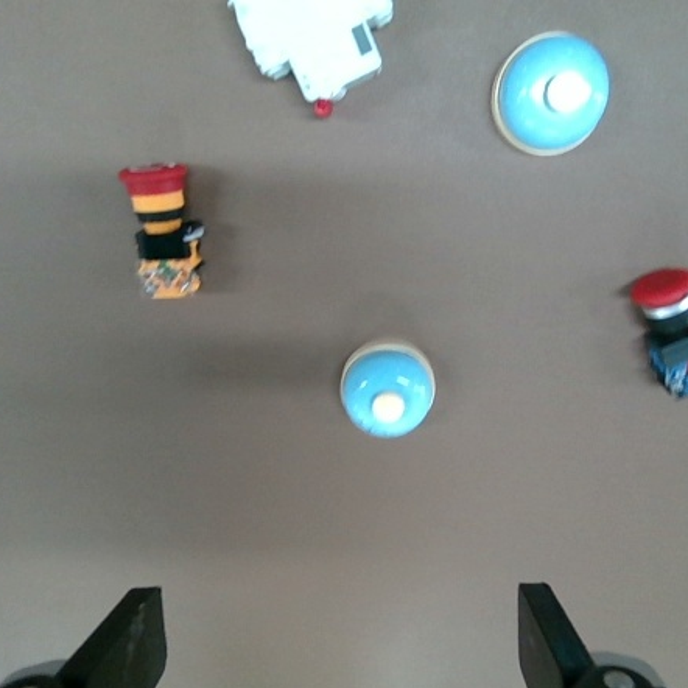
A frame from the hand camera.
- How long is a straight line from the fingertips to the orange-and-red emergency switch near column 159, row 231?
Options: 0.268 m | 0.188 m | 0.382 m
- 0.268 m
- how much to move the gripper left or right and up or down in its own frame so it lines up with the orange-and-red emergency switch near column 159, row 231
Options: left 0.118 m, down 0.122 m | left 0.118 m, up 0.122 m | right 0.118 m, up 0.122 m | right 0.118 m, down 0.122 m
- left 0.118 m, up 0.122 m
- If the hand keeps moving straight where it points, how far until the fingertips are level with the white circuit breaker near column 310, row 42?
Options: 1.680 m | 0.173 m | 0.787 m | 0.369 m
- 0.173 m
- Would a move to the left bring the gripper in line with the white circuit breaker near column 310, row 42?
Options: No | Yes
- Yes
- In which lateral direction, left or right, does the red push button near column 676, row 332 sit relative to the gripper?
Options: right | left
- right
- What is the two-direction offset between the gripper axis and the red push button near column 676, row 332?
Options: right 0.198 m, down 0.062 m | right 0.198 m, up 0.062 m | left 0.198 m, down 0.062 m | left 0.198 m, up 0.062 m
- right 0.198 m, up 0.062 m
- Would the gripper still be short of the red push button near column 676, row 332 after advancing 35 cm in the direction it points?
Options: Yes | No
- No
